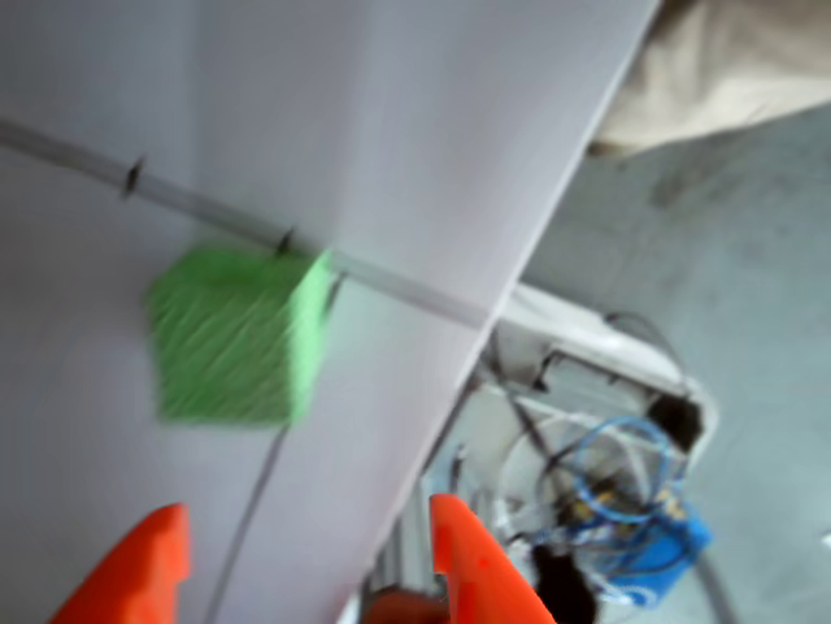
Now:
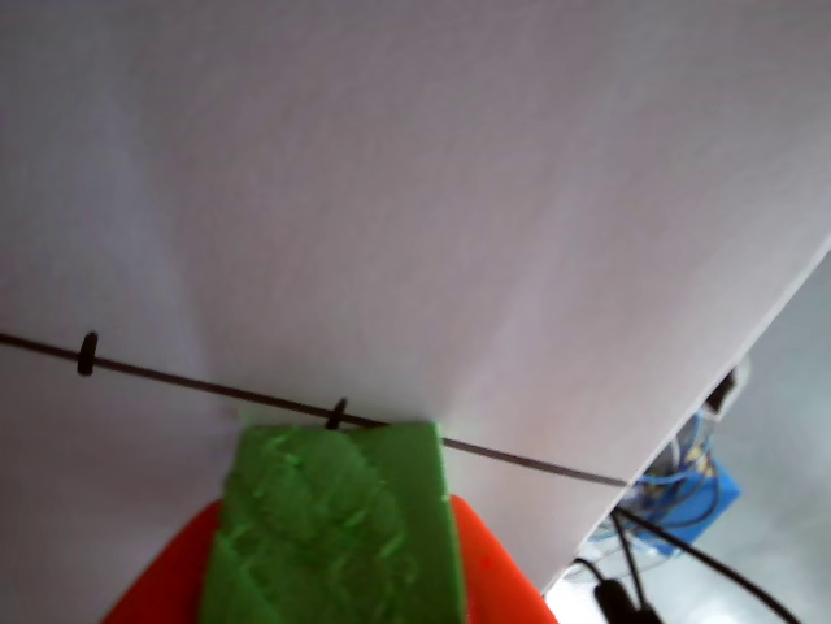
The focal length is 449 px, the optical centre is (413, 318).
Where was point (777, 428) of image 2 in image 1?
[757, 487]
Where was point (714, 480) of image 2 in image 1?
[684, 523]
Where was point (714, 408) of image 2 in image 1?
[684, 448]
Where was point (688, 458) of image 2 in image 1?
[658, 498]
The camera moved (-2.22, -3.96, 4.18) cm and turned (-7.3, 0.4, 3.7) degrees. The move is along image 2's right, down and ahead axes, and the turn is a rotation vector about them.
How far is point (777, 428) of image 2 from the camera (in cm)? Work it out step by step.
Match in image 1: (757, 487)
Lens distortion: small
Corrected for the turn = (757, 487) rotated by (7.3, -0.4, -3.7) degrees = (748, 403)
Shift in x = 748 - 777 = -29 px
Pixels from centre = 748 - 413 = 335 px
Depth = (focal length * move right - pixels from centre * move ahead) / shift = (449 * (-2.22) - 335 * 4.18) / (-29) = (-996.78 - 1400.3) / (-29) = -2397.08 / (-29) = 82.7 cm
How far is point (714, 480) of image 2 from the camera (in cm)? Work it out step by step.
Match in image 1: (684, 523)
Lens distortion: small
Corrected for the turn = (684, 523) rotated by (7.3, -0.4, -3.7) degrees = (678, 440)
Shift in y = 440 - 480 = -40 px
Pixels from centre = 440 - 318 = 122 px
Depth = (focal length * move down - pixels from centre * move ahead) / shift = (449 * (-3.96) - 122 * 4.18) / (-40) = (-1778.04 - 509.96) / (-40) = -2288 / (-40) = 57.2 cm
